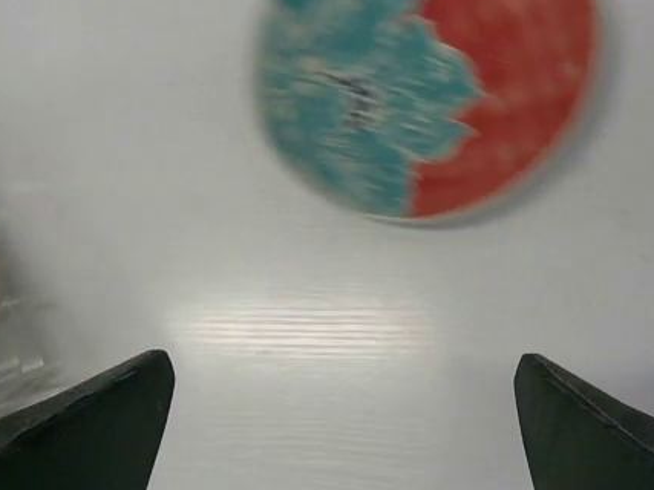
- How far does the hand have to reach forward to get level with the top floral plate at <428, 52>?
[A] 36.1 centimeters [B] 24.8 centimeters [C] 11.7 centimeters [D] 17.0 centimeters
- [B]
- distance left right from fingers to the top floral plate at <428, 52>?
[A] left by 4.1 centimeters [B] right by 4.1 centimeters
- [B]
